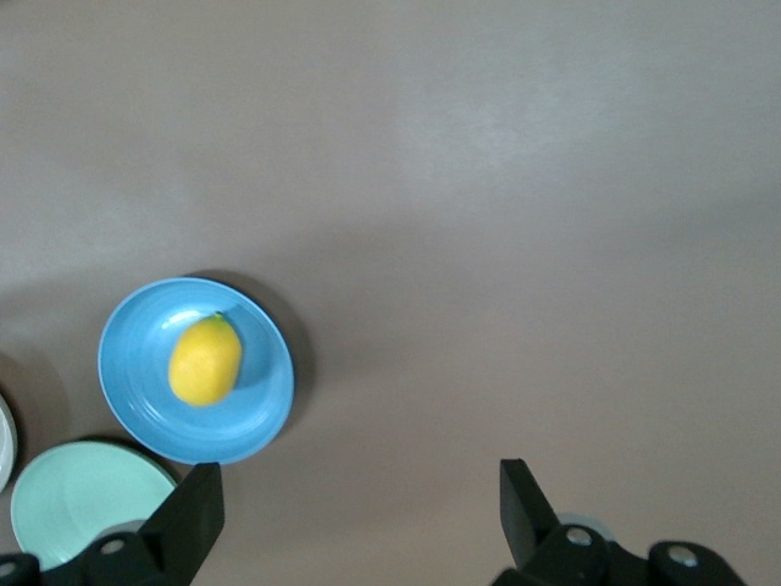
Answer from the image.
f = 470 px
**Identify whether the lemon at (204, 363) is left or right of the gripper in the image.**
Left

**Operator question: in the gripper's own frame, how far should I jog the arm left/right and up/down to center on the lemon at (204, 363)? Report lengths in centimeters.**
Left 15.7 cm; down 3.2 cm

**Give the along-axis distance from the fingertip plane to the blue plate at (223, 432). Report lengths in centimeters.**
31.7 cm

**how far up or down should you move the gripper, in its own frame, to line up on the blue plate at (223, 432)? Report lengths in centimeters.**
Down 12.1 cm

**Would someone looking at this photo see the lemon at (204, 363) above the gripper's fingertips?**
Yes

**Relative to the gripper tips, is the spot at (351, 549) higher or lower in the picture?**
Lower

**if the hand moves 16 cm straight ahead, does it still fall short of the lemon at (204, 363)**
Yes

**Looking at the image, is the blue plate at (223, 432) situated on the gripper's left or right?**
Left

